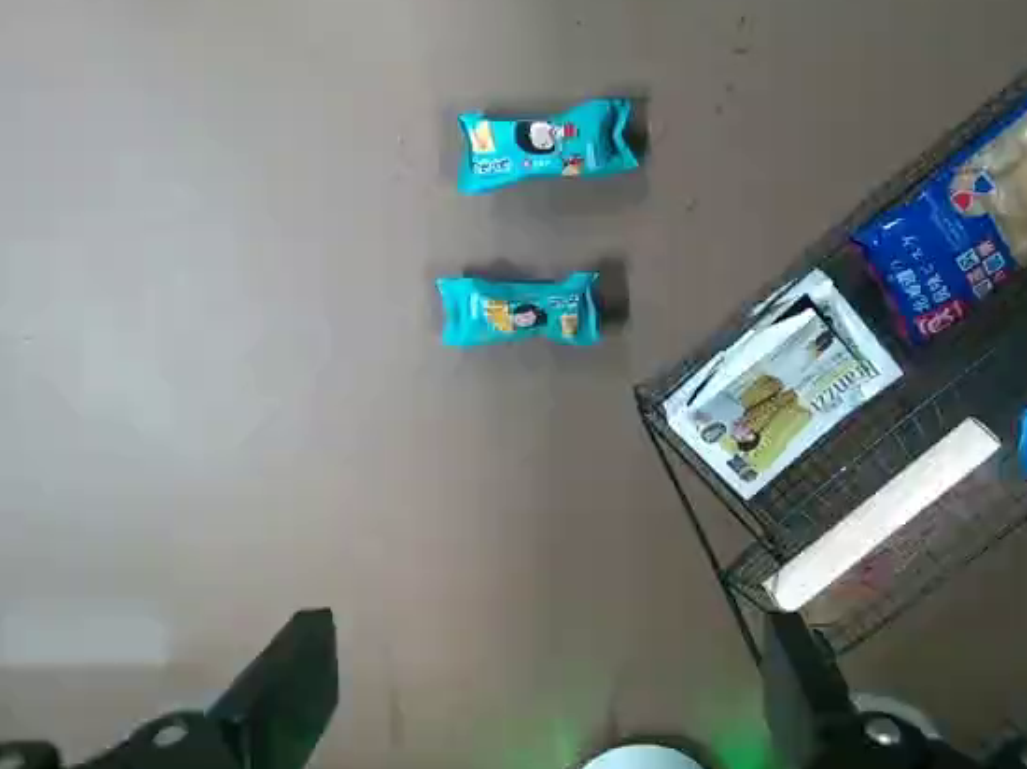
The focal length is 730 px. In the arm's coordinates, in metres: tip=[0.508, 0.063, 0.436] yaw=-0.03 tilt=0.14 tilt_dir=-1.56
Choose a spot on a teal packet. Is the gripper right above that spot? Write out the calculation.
Teal packet: pixel (581, 140)
Going straight down, the gripper lands at: (581, 303)
Gap right in the image ~ 0.002 m
Gap up in the image ~ 0.114 m
Image right, in the arm's axes = (cos(yaw), sin(yaw)) = (cos(-0.03), sin(-0.03)) = (1.000, -0.030)
Image up, in the arm's axes = (-sin(yaw), cos(yaw)) = (0.030, 1.000)
Move = gap right * image right + gap up * image up = 0.002 * (1.000, -0.030) + 0.114 * (0.030, 1.000) = (0.005, 0.114) m
New position = tip + move = (0.508, 0.063) + (0.005, 0.114) = (0.513, 0.177) m
Distance to move = sqrt(0.005**2 + 0.114**2) = 0.114 m
Lined up (within 0.02 m)? 0.114 >= 0.02, so no
